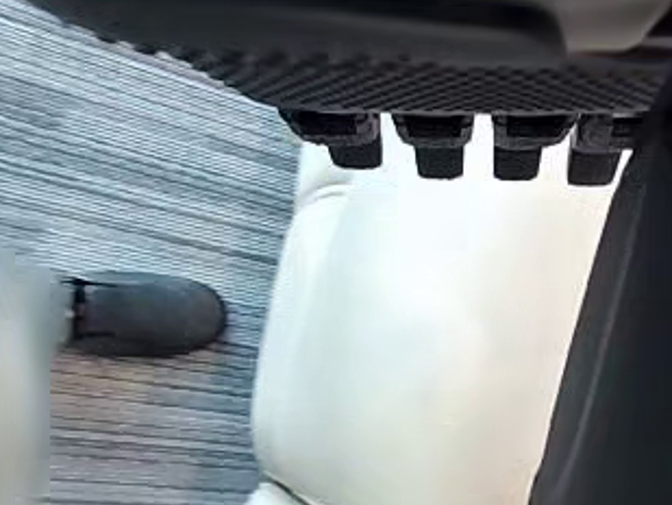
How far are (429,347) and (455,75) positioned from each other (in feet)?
0.927

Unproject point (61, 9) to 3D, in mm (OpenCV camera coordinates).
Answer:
(-23, -21, 64)

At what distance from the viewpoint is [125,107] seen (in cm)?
64.0

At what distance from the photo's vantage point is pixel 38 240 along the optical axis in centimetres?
61.9

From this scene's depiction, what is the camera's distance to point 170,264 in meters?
0.656

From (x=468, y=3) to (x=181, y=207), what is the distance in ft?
2.057

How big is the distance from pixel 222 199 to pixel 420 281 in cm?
36.9

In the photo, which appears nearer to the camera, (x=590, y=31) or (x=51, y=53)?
(x=590, y=31)

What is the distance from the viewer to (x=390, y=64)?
0.238 feet

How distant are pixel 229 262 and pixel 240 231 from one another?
3.2 centimetres

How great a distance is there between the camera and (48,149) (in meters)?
0.621

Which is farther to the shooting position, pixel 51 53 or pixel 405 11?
pixel 51 53

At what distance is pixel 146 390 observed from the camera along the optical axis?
0.627 meters

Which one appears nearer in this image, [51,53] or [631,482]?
[631,482]

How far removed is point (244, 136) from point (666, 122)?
64.7cm

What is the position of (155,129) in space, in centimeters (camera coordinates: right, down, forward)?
(-15.8, -11.2, 64.9)

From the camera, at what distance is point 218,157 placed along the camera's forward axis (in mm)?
670

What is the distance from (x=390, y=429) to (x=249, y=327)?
35.7cm

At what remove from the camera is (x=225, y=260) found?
26.50 inches

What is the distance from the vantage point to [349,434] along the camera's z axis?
33.0 centimetres

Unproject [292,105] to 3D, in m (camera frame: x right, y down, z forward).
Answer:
(-0.006, -0.020, 0.094)
